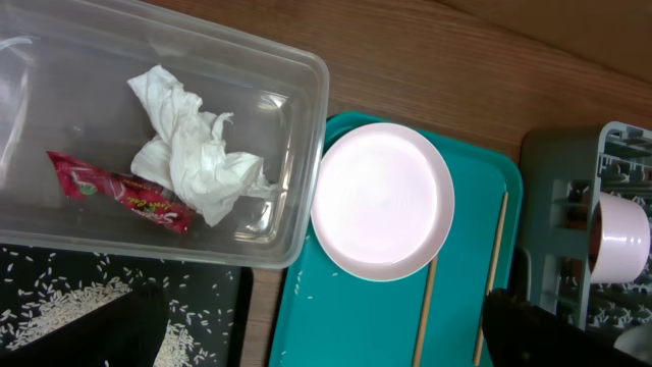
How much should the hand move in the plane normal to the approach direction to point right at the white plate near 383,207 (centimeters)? Right 6.8 cm, down 13.2 cm.
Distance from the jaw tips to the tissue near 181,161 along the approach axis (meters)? Approx. 0.208 m.
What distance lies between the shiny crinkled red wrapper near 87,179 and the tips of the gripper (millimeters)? Approx. 303 mm.
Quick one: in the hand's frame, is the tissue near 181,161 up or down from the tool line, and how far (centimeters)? Down 4.1 cm.
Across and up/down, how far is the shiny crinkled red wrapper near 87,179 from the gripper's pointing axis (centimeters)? Left 22.1 cm, down 5.6 cm.
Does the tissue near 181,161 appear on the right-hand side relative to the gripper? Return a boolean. False
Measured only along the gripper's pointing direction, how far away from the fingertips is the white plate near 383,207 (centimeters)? Approx. 28.4 cm.
